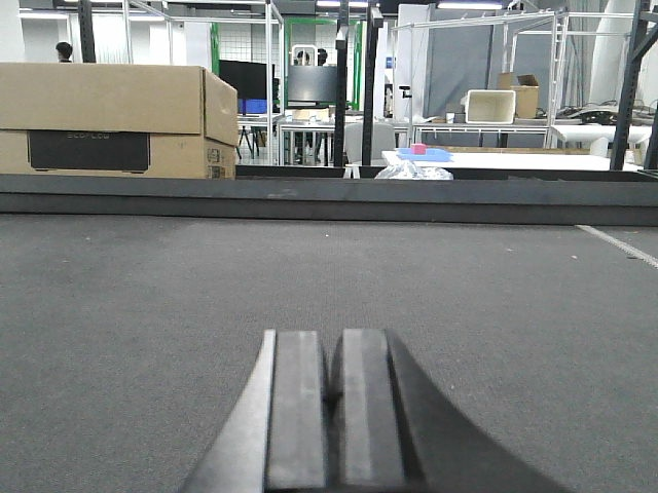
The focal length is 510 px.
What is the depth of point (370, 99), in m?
1.875
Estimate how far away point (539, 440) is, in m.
0.361
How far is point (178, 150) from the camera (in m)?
0.977
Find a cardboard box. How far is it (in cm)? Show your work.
Location: (108, 120)
Edges: (117, 175), (120, 64)
Apparent span = sqrt((120 - 117)^2 + (175 - 64)^2) = 111 px
Actual span: about 20.7 cm
Depth = focal length * actual span / apparent span = 510 * 20.7 / 111 = 95.1 cm
